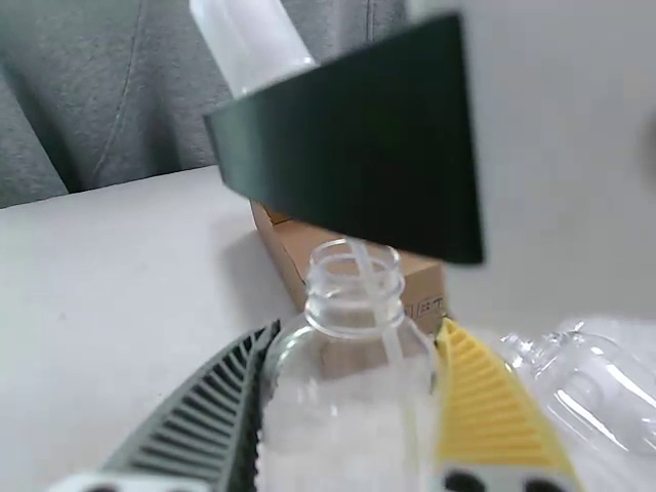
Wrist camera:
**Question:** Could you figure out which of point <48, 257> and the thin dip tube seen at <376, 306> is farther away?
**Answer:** point <48, 257>

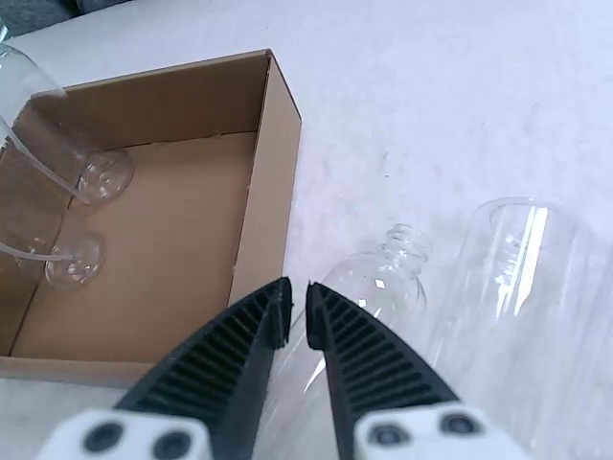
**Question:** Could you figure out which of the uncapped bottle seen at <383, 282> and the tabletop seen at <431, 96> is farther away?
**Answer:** tabletop

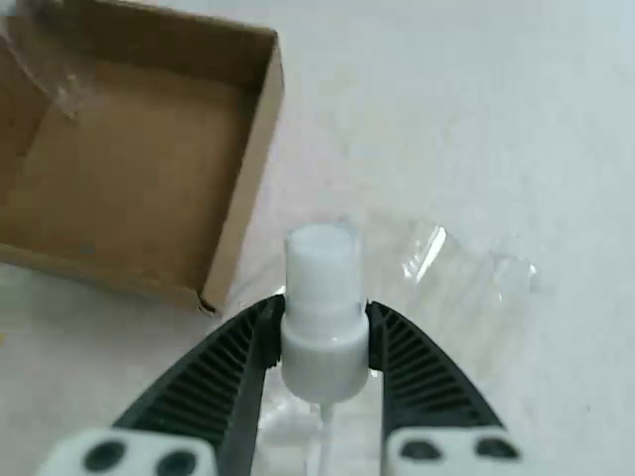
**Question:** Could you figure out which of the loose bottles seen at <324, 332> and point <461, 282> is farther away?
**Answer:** point <461, 282>

